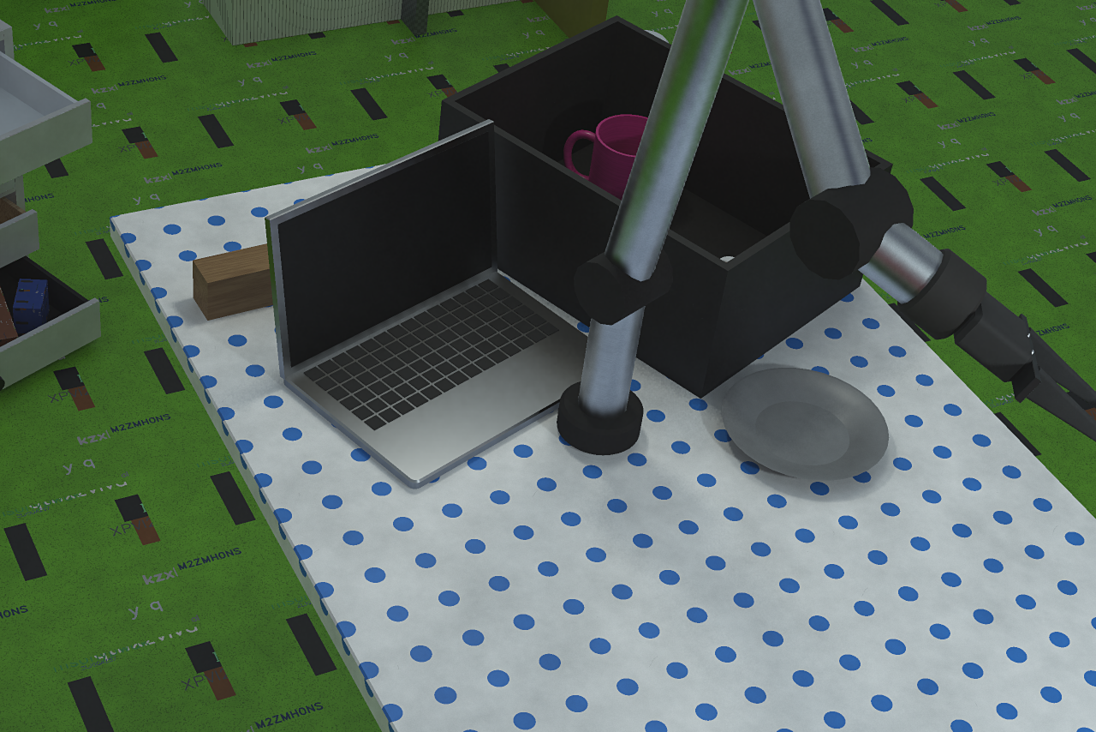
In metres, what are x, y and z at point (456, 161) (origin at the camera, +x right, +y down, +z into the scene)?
(-0.096, -0.215, 2.051)

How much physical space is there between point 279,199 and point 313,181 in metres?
0.055

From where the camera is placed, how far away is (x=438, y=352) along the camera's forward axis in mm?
2048

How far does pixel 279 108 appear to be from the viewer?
13.448 feet

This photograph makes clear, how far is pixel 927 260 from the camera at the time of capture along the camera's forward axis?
148.2cm

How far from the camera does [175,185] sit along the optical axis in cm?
384.7

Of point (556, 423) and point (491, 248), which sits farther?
point (491, 248)

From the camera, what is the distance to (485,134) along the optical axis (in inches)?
81.35

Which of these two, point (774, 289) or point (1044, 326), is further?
point (1044, 326)

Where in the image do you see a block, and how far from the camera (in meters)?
(232, 282), 2.050 meters

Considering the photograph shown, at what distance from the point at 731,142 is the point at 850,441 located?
42.9cm

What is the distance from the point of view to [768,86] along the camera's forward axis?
172.85 inches

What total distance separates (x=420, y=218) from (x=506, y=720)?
1.932 ft

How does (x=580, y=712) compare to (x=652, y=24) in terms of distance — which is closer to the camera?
(x=580, y=712)

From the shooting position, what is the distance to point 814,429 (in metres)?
2.033

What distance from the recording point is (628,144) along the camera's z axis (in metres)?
2.296

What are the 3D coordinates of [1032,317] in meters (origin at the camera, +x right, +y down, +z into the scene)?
(0.953, -0.095, 3.828)

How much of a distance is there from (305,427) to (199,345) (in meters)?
0.166
